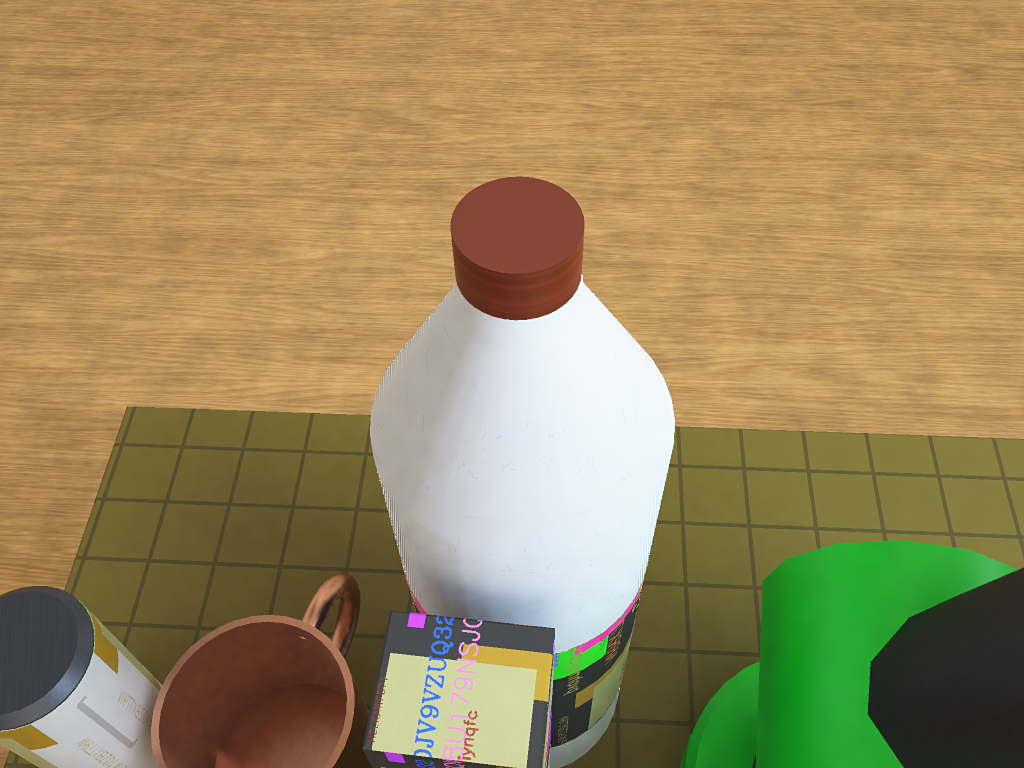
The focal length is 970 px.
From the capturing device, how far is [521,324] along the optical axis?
0.729 feet

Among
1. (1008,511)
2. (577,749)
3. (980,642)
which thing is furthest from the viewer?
(1008,511)

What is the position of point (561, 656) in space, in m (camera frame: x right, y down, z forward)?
(0.016, 0.091, 0.323)

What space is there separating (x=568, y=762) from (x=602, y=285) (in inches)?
46.08

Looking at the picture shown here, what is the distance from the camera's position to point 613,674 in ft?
1.254

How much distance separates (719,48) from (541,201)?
6.034ft

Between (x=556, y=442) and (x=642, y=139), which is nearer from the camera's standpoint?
(x=556, y=442)

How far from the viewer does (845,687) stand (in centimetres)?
30.9

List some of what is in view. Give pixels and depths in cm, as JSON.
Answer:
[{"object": "bottle", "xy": [528, 449], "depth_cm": 24.1}]

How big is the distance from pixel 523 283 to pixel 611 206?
1489mm

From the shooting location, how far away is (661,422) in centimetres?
26.9

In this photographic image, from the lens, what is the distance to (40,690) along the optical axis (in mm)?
337

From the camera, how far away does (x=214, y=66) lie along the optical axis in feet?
6.257

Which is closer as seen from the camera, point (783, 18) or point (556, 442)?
point (556, 442)

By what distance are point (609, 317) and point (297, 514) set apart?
0.319 m

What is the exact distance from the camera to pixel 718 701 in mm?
429

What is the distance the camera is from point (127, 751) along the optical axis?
0.393 meters

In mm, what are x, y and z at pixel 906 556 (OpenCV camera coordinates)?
(132, 58, 325)
